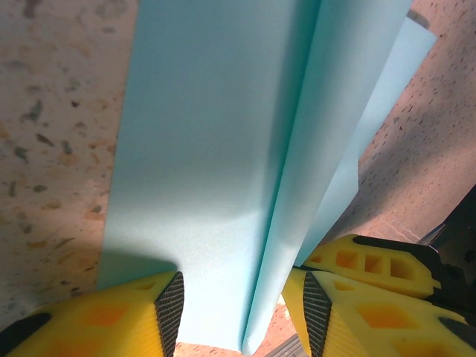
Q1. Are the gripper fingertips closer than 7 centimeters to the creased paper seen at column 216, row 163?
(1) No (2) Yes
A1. 2

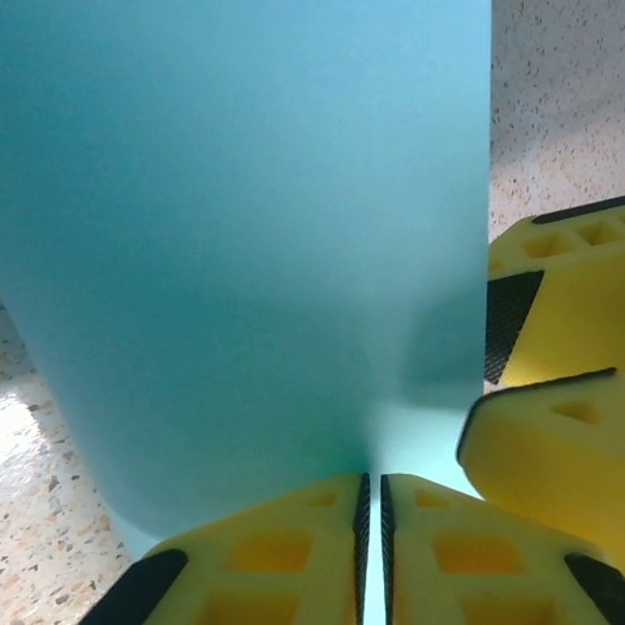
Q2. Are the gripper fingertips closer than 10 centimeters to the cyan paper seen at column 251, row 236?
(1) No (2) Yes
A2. 2

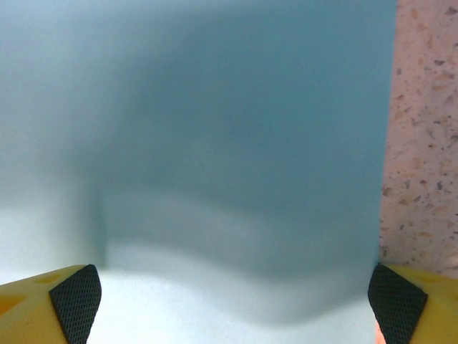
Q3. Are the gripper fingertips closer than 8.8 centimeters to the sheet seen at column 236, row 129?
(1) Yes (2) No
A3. 1

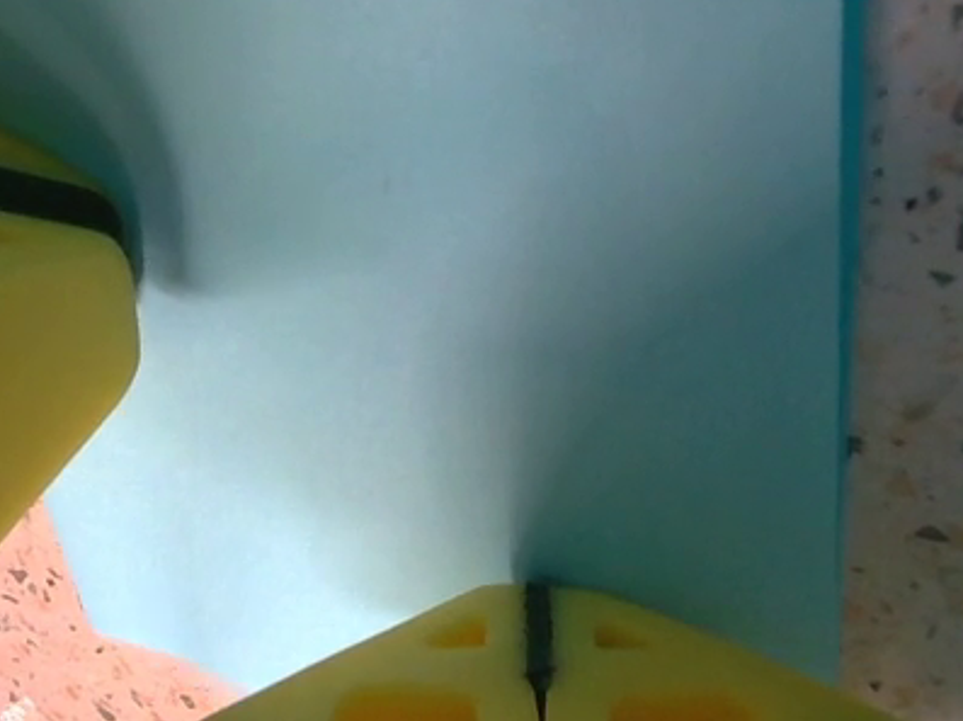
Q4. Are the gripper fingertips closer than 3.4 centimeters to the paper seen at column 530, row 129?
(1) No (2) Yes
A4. 1

